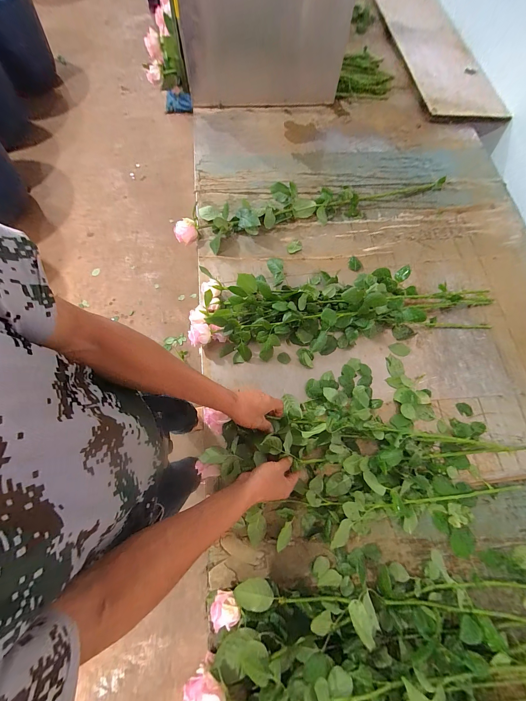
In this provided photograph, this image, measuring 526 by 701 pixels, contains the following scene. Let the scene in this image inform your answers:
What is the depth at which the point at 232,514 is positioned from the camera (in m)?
0.39

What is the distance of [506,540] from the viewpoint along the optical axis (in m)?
0.49

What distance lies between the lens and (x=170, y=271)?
160.2 centimetres

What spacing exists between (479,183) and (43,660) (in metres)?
1.30

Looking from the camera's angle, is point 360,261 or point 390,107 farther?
point 390,107

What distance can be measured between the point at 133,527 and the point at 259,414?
260 mm

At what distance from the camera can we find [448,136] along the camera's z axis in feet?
2.96

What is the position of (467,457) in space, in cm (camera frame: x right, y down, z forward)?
(45.2, 24.1, 55.1)

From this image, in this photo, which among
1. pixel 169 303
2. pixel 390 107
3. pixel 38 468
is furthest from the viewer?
pixel 169 303

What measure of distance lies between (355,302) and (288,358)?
0.20 m

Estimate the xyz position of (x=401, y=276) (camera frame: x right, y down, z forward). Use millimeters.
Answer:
(355, -183, 673)

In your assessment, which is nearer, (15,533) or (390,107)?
(15,533)

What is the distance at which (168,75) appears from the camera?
863mm

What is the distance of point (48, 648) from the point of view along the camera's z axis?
0.21m

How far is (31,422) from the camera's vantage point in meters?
0.21

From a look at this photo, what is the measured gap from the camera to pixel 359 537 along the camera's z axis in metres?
0.49

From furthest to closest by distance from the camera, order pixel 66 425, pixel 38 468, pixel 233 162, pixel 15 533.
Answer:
pixel 233 162 → pixel 66 425 → pixel 38 468 → pixel 15 533

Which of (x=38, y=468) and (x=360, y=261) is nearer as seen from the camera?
(x=38, y=468)

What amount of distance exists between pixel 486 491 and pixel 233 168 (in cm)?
106.7

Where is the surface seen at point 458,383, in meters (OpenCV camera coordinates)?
(0.468, 0.085, 0.606)

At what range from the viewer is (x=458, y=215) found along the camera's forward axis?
0.78 meters

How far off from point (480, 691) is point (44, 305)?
0.85m

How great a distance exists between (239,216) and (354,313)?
409 millimetres
